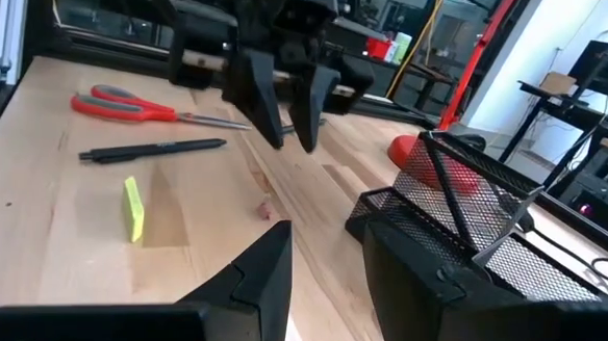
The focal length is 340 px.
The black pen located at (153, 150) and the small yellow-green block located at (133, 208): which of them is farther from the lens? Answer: The black pen
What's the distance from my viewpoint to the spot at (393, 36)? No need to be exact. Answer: Approx. 263 cm
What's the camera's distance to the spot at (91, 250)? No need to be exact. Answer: Approx. 20 cm
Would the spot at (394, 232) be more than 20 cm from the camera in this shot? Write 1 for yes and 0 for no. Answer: 0
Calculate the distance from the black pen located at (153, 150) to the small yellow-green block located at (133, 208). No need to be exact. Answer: Approx. 11 cm
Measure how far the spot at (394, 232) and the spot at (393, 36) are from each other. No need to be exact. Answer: Approx. 282 cm
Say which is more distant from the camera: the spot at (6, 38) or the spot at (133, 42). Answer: The spot at (133, 42)
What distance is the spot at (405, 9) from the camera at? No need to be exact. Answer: Approx. 319 cm
